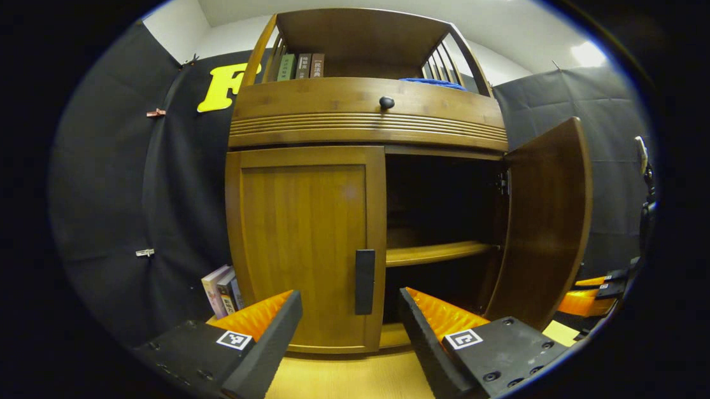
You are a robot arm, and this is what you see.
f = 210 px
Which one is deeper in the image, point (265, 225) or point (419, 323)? Point (265, 225).
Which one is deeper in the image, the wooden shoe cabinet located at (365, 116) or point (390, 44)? Point (390, 44).
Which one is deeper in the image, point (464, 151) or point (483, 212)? Point (483, 212).
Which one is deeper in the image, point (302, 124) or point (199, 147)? Point (199, 147).
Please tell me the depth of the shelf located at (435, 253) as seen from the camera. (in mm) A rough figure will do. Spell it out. Three hundred sixty-five millimetres.
